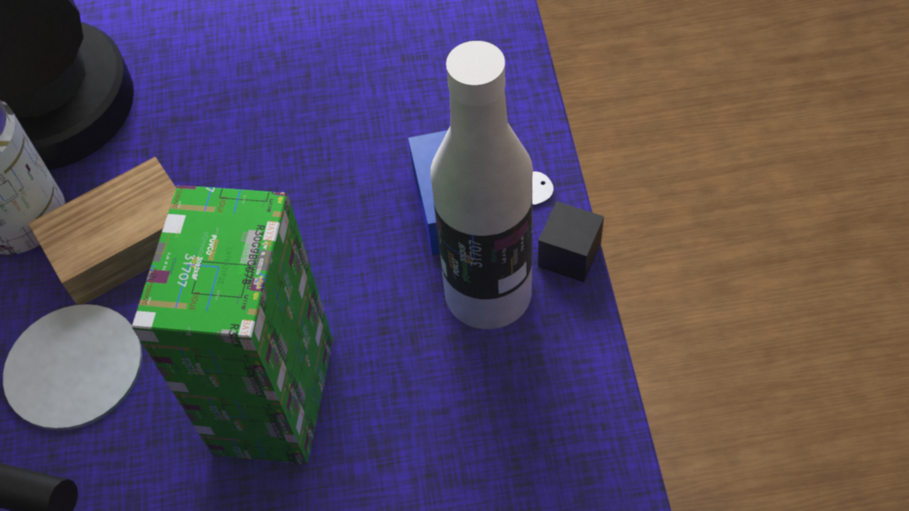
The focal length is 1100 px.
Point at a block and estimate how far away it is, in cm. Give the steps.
Location: (107, 231)
Endpoints: (93, 189), (139, 273)
Span in the image = √((139 − 93)² + (273 − 189)²) = 96 px
Physical span ≈ 6.8 cm
Distance from the camera = focal length × physical span / span in the image = 1100 × 6.8 / 96 = 77.9 cm
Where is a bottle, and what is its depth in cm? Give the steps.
Location: (483, 195)
Endpoints: (432, 185), (532, 185)
Span in the image = 532 − 432 = 100 px
Physical span ≈ 5.8 cm
Distance from the camera = focal length × physical span / span in the image = 1100 × 5.8 / 100 = 63.8 cm
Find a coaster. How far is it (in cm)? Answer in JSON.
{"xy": [72, 367], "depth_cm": 74.0}
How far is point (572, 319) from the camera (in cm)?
74.4
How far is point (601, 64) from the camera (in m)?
2.10
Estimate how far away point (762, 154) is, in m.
1.97
